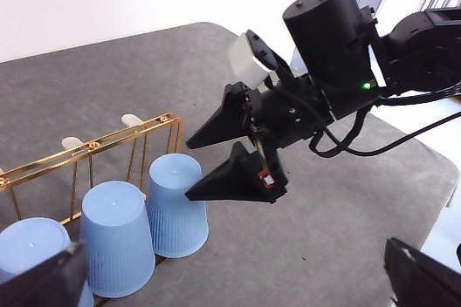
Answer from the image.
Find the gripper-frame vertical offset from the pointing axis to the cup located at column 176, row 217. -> 147 mm down
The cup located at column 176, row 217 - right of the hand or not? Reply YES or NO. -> NO
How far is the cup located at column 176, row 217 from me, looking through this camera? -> About 442 mm
